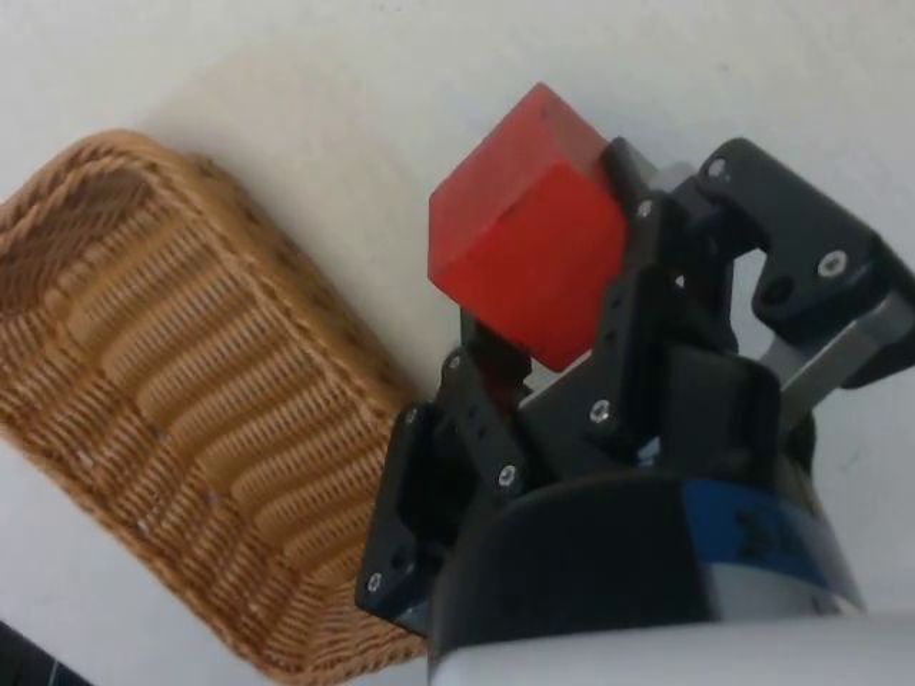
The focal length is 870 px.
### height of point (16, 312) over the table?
0.018 metres

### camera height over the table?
0.365 metres

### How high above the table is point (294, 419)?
0.017 metres

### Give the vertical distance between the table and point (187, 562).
0.051 metres

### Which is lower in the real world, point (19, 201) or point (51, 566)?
point (51, 566)

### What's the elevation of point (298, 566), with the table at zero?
0.015 metres

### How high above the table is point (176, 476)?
0.024 metres

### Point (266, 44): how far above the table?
0.000 metres

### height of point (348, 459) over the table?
0.016 metres

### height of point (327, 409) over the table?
0.016 metres

